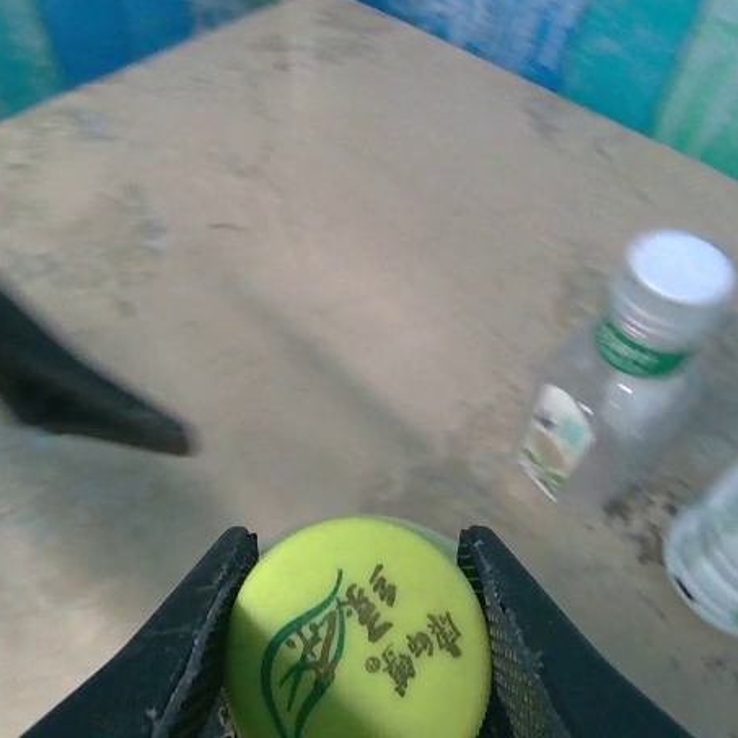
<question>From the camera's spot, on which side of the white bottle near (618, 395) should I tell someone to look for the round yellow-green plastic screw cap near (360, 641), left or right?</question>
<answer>left</answer>
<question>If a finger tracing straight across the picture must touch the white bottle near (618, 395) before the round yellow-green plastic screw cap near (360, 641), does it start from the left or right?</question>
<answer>right</answer>
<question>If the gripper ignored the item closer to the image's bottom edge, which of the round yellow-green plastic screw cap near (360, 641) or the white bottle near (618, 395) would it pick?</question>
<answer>the white bottle</answer>
